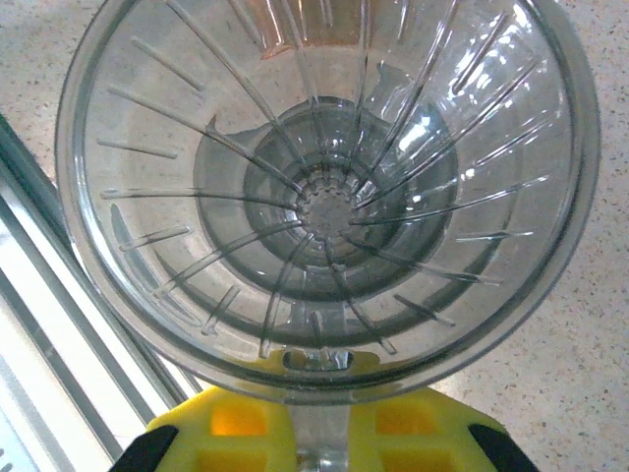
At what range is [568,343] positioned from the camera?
0.226m

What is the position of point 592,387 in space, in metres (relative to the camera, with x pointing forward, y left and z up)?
(0.220, -0.160, -0.086)

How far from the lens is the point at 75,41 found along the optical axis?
0.988 feet

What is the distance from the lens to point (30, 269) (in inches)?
10.66

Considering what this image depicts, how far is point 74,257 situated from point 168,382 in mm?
113

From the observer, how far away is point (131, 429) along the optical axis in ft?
0.798

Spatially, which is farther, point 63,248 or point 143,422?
point 63,248

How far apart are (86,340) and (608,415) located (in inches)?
12.79

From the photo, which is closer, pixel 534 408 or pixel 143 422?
pixel 534 408

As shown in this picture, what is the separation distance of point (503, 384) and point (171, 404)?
0.670ft

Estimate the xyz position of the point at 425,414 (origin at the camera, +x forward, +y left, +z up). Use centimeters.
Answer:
(6.8, -1.9, -3.1)

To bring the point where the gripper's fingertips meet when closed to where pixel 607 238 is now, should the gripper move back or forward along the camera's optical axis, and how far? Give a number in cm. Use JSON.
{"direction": "forward", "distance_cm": 14.1}

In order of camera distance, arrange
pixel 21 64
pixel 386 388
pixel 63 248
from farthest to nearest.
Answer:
pixel 21 64 > pixel 63 248 > pixel 386 388

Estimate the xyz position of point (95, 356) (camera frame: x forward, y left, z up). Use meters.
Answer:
(0.254, 0.147, -0.078)

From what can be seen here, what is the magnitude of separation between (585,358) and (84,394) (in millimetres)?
313

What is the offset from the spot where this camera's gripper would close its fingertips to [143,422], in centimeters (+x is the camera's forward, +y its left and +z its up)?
(15.0, 11.1, -8.2)

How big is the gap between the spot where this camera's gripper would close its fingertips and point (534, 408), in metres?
0.190

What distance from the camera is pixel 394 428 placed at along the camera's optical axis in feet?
0.236

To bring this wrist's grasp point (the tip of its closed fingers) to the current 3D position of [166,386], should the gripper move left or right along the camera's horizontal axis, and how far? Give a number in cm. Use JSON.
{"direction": "left", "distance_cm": 9.7}

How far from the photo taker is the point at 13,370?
0.258 m

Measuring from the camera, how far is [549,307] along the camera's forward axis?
0.230 metres

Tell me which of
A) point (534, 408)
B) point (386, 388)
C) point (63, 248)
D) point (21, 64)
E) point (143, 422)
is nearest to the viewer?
point (386, 388)

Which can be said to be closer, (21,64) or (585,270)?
(585,270)

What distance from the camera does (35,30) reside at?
1.008 ft

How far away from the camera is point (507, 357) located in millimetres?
228

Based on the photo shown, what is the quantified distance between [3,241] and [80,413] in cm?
13.7

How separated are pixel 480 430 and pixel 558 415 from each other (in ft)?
0.682
